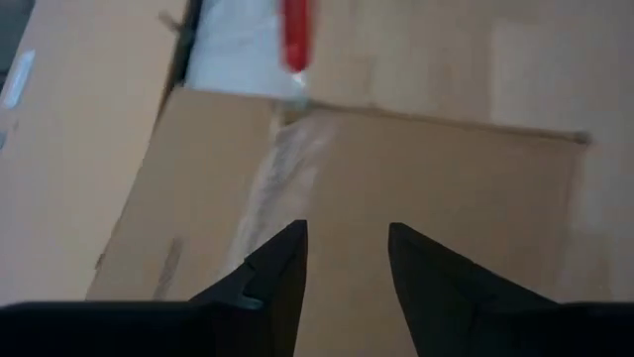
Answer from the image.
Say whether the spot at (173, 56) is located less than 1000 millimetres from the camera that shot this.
Yep.
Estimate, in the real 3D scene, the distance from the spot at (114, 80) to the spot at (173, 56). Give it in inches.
~6.8 inches
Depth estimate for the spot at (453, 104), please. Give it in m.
Maybe 0.360 metres.
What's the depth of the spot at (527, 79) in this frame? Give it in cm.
About 33.3 centimetres from the camera.
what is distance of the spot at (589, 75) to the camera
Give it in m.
Around 0.310 metres.
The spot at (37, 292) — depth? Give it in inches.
Its depth is about 23.1 inches.
